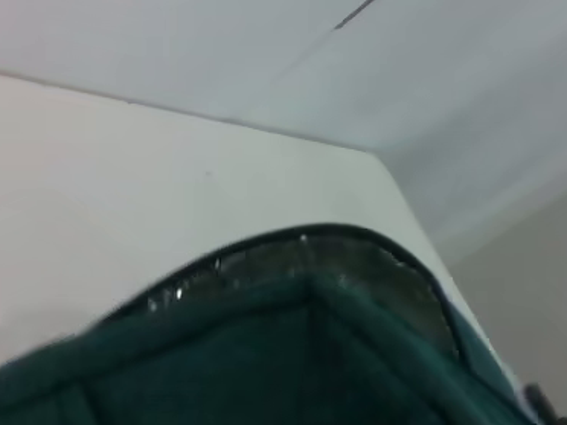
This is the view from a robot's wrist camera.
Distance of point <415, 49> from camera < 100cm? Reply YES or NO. YES
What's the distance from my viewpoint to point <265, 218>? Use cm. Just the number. 62.6
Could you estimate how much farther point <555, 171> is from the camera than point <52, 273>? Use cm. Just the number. 95.4
